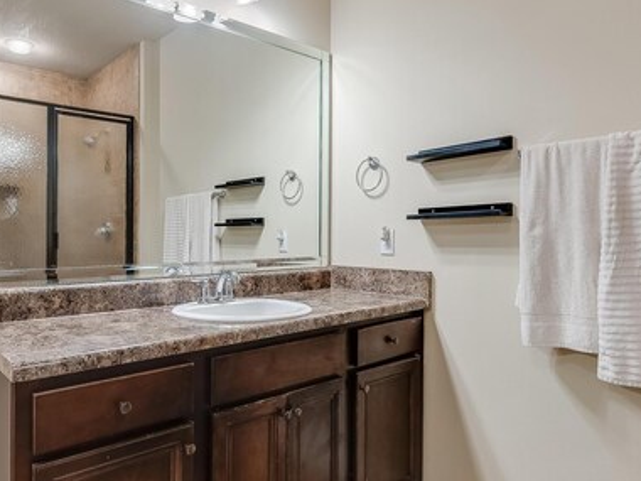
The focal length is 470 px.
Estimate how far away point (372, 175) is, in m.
2.23
